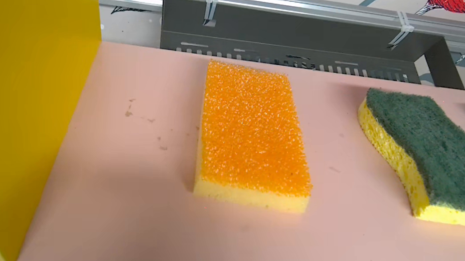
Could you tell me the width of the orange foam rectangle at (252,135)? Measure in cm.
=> 6.8 centimeters
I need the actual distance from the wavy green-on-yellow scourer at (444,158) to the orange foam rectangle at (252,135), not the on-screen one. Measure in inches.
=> 5.4 inches
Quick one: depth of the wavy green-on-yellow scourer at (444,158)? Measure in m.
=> 0.208 meters
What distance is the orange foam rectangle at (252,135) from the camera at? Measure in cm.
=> 19.5 centimeters
